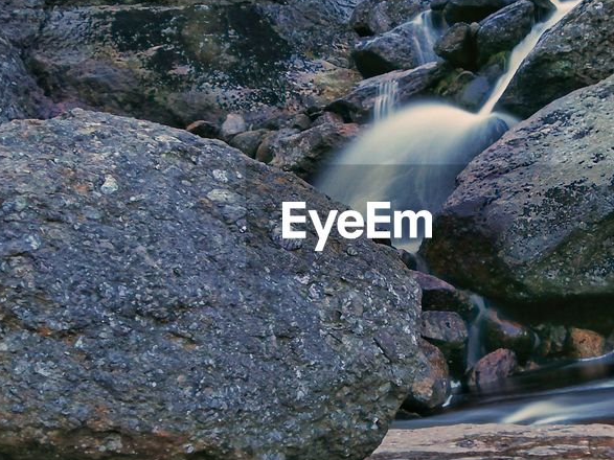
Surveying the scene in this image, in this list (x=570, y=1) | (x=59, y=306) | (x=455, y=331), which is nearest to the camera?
(x=59, y=306)

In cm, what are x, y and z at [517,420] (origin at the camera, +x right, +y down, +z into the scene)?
(196, 179, 924)

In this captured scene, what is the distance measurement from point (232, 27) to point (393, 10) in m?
3.28

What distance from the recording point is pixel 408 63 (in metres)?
18.3

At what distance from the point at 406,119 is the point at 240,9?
5.49m

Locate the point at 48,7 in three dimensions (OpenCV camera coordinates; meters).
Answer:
(-4.88, -4.26, 20.06)

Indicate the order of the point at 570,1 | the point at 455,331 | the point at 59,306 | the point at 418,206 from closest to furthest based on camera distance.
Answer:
the point at 59,306, the point at 455,331, the point at 418,206, the point at 570,1

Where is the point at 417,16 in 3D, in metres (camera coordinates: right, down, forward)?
(2.18, -4.21, 19.63)

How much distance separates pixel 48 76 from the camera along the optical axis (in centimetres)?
1929

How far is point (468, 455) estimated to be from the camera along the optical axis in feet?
21.8

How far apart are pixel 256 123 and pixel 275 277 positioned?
1401 cm

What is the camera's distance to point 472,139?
15.1 m

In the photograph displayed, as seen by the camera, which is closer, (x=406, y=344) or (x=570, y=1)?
(x=406, y=344)

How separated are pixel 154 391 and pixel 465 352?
25.0 ft

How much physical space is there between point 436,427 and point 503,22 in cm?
985

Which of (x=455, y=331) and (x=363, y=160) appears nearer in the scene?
(x=455, y=331)

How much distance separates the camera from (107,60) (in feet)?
63.5

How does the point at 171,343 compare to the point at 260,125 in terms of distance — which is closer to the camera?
the point at 171,343

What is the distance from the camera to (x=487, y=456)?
260 inches

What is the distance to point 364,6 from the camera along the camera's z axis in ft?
68.3

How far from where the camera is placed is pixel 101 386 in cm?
459

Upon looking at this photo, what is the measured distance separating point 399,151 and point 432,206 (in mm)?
1215

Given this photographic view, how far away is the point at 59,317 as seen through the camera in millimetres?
4604
